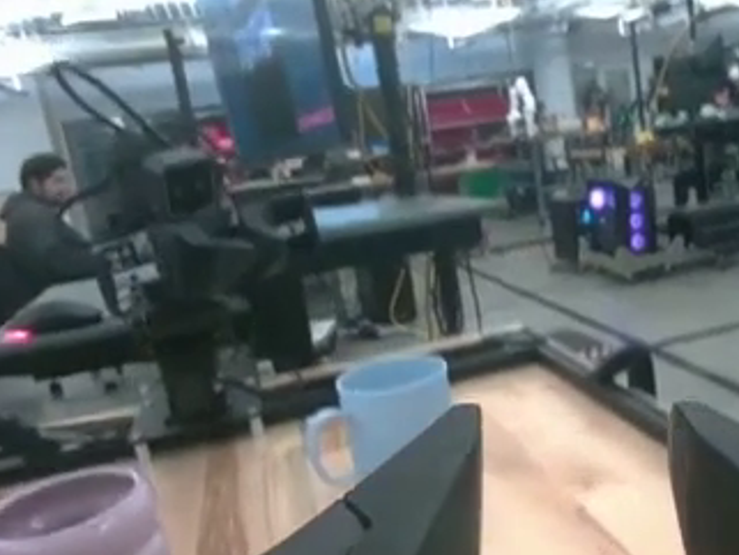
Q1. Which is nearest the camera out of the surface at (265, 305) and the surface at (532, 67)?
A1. The surface at (265, 305)

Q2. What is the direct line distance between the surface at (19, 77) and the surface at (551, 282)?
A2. 393 centimeters

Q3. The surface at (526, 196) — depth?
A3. 606 centimeters

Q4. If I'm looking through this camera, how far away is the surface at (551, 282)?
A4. 531 centimeters

